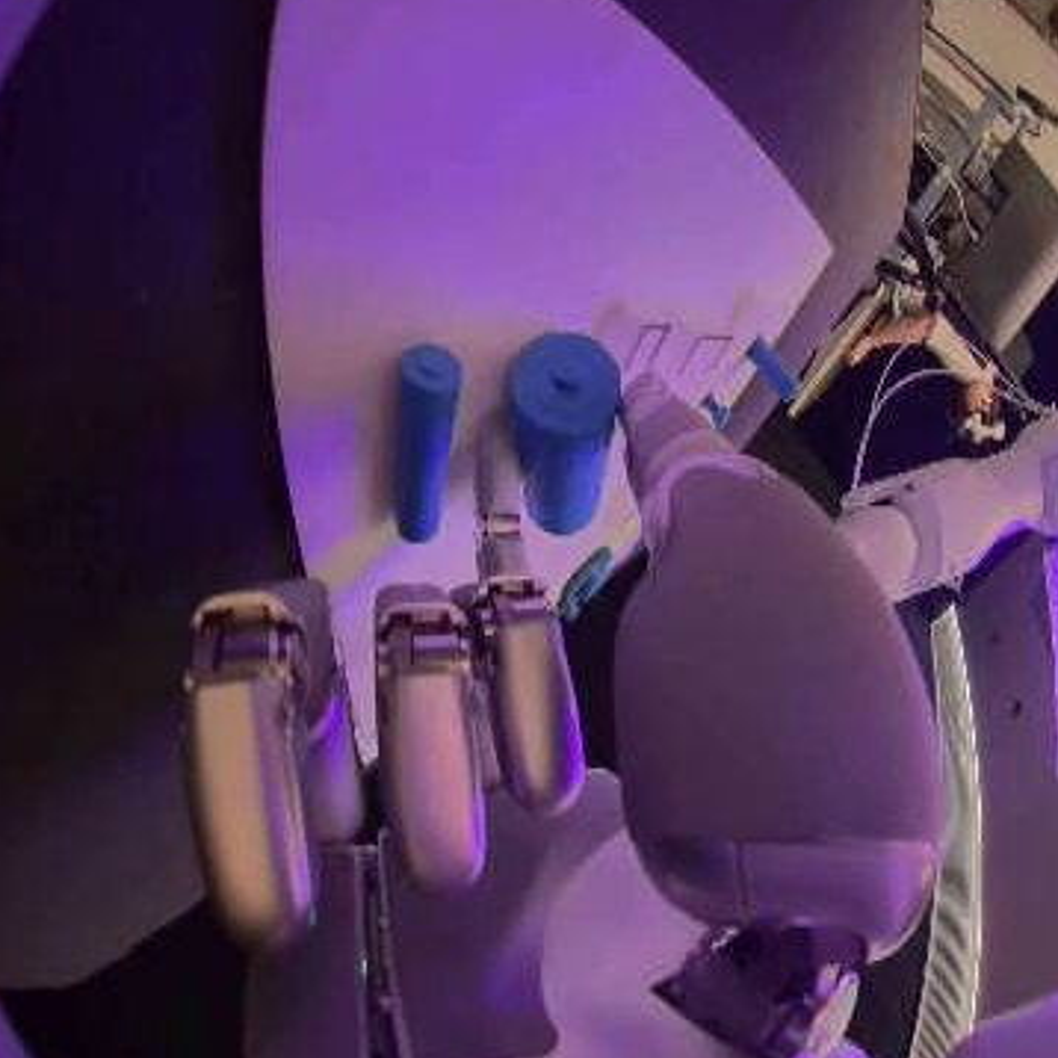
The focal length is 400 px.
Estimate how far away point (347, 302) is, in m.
0.07
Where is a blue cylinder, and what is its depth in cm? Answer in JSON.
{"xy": [429, 376], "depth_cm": 8.1}
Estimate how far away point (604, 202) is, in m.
0.10
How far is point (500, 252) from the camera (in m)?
0.09
